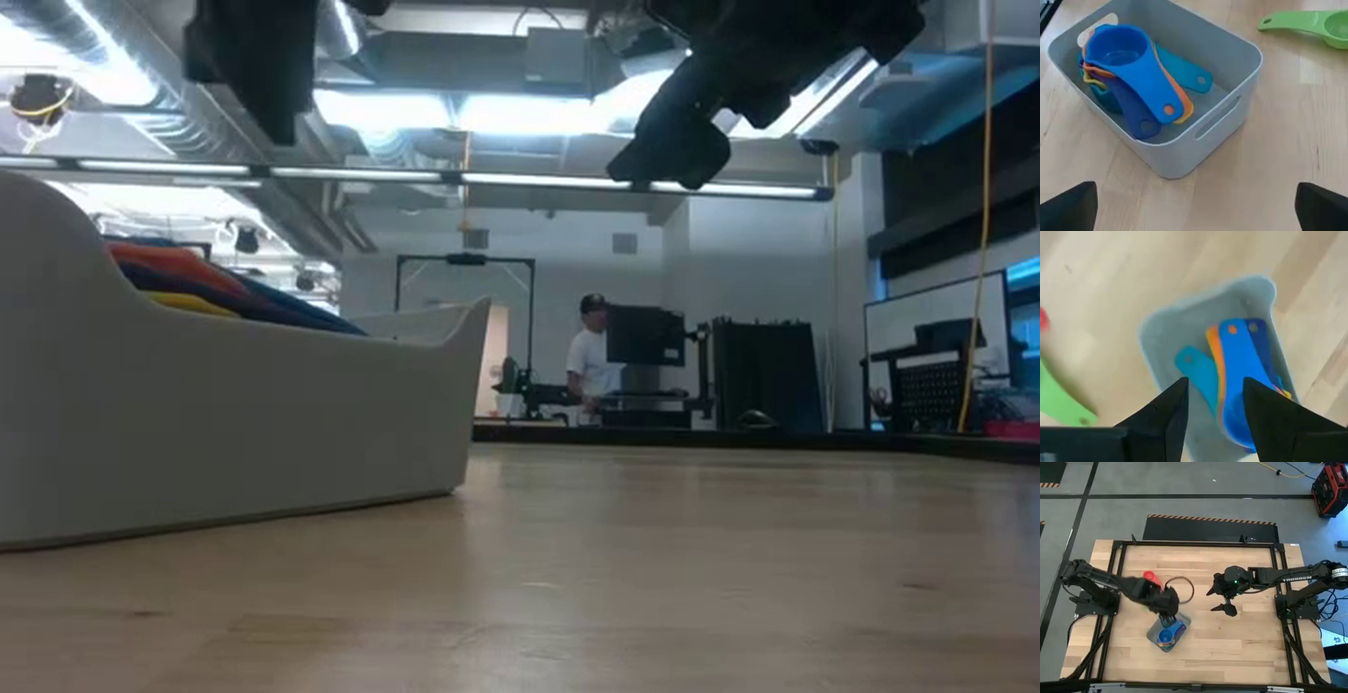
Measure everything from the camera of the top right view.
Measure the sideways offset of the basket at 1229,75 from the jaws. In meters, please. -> 0.06 meters right
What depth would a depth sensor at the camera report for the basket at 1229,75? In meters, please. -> ~0.32 meters
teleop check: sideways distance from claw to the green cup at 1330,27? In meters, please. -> 0.18 meters right
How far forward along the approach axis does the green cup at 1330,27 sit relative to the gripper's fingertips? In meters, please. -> ~0.29 meters
